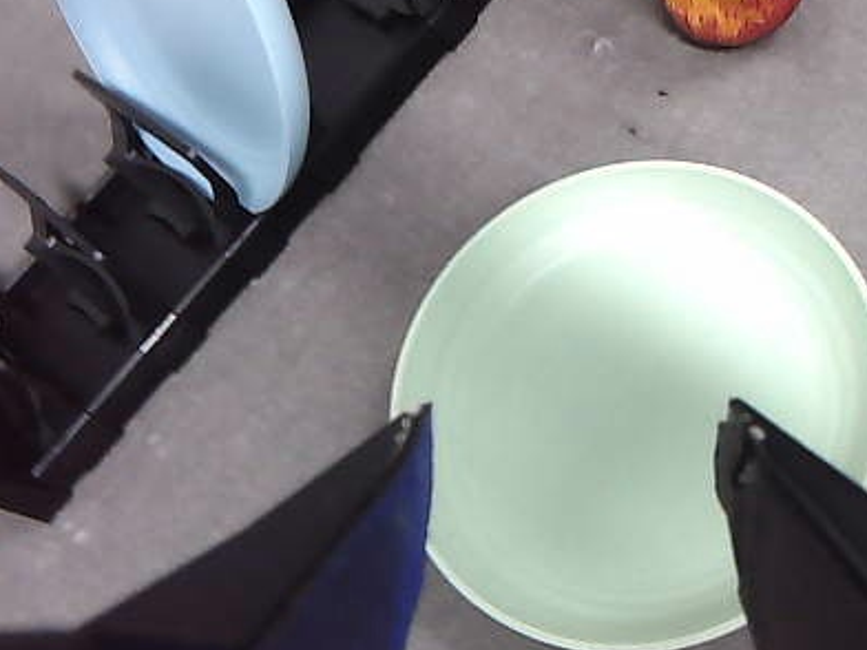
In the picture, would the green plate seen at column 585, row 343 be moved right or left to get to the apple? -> right
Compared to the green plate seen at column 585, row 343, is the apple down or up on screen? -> up
